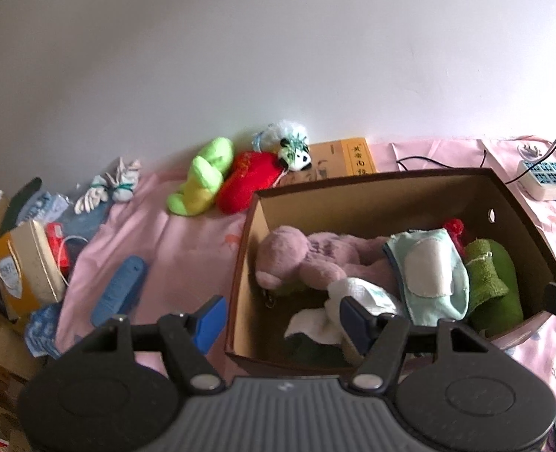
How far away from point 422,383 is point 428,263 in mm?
185

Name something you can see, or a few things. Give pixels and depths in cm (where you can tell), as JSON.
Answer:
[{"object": "mauve plush bear", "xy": [301, 258], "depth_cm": 26.7}, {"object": "paper bag", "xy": [23, 269]}, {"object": "white rolled cloth", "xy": [365, 292], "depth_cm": 20.5}]

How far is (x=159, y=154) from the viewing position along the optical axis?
2.048 feet

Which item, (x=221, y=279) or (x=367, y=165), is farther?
(x=367, y=165)

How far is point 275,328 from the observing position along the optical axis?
30.6 cm

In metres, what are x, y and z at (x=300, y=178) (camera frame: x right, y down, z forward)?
(0.042, -0.088, 0.505)

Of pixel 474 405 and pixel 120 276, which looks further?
pixel 120 276

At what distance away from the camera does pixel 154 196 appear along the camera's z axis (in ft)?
1.938

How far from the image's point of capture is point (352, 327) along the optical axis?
11.6cm

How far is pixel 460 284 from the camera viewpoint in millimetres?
195

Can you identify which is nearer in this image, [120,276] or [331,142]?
[120,276]

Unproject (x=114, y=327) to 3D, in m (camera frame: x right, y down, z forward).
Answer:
(-0.057, 0.035, 0.080)

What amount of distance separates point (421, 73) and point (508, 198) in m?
0.336

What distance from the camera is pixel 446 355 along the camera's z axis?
62 millimetres

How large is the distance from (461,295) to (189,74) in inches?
22.80

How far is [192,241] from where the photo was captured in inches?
18.59

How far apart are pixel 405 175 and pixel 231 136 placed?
403 mm

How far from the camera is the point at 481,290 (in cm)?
19.1
